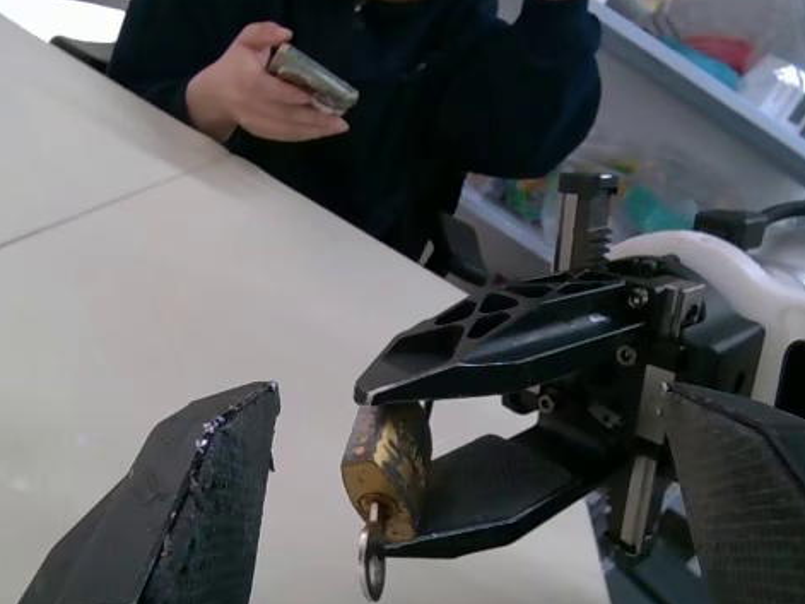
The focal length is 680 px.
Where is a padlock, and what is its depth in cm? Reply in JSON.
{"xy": [388, 461], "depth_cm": 11.6}
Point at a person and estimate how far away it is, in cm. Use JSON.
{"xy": [373, 62], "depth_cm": 79.4}
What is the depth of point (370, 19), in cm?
78.7
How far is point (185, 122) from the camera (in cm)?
70.8
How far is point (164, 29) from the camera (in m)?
0.767
